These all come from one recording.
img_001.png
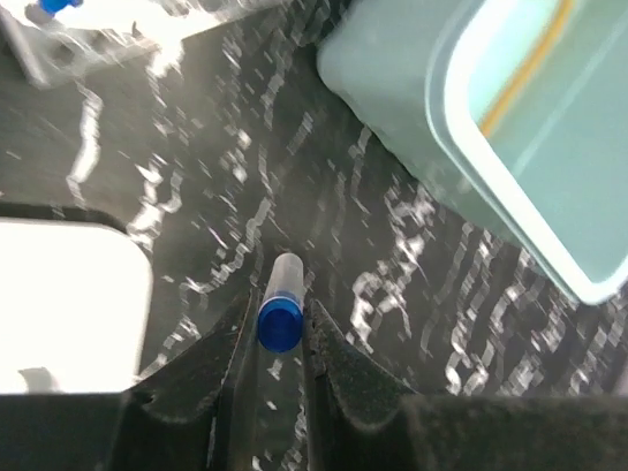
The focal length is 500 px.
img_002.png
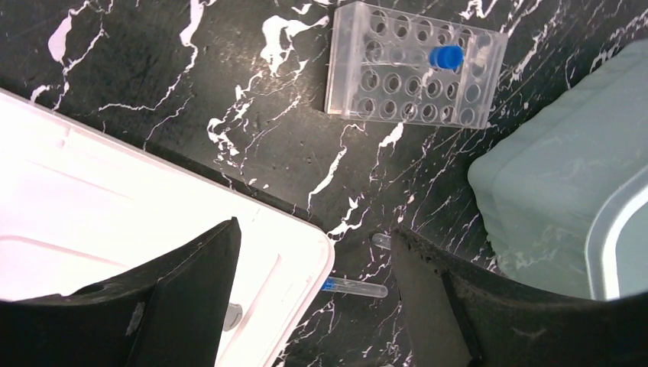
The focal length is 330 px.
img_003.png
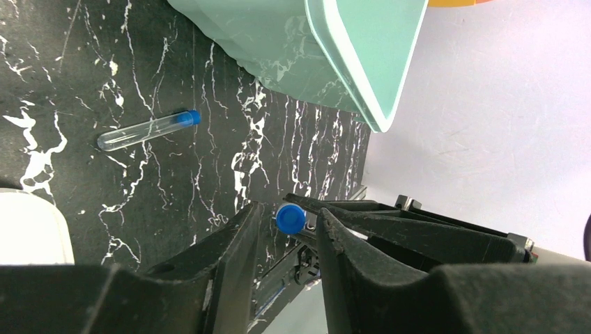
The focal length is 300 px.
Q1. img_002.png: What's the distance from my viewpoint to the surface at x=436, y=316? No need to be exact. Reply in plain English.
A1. I'd say 91 mm.

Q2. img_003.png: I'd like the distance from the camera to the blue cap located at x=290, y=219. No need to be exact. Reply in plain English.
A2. The camera is 136 mm from the blue cap located at x=290, y=219.

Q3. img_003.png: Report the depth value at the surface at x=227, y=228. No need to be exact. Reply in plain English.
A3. Its depth is about 106 mm.

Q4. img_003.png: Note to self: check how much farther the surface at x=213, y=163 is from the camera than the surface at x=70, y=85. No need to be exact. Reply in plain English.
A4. That's about 128 mm.

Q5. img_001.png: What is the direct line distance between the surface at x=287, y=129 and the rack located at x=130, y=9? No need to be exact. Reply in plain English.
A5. 117 mm

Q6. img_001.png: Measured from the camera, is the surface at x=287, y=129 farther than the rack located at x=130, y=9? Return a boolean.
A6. true

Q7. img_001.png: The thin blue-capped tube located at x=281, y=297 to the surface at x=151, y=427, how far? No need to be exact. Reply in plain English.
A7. approx 91 mm

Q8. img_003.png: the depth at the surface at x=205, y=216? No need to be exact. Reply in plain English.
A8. Approximately 319 mm.

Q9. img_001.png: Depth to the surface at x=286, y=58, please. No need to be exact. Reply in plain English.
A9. Around 309 mm.

